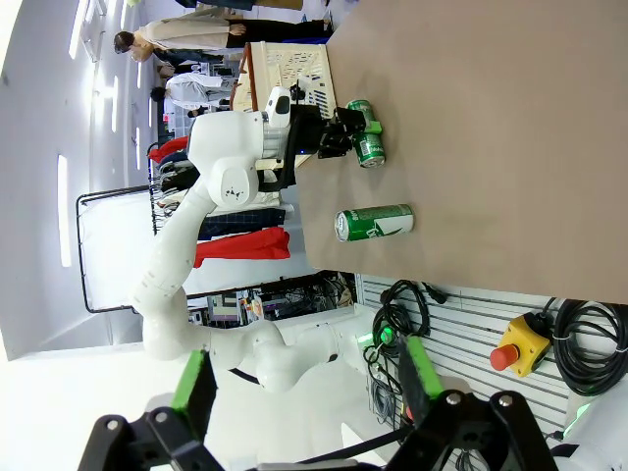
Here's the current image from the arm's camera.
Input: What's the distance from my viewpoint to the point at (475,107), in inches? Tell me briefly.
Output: Seen from the camera, the point at (475,107) lies at a depth of 16.4 in.
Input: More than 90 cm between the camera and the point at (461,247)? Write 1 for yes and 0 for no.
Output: 0
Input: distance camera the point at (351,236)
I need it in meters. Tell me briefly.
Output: From the viewpoint of this photo, the point at (351,236) is 0.565 m away.
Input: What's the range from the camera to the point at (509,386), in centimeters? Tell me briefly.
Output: Seen from the camera, the point at (509,386) lies at a depth of 57.0 cm.
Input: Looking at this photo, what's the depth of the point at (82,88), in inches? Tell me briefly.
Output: In camera coordinates, the point at (82,88) has a depth of 129.9 in.
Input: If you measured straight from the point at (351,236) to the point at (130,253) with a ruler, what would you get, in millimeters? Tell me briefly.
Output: Going straight from the point at (351,236) to the point at (130,253) covers 2460 mm.
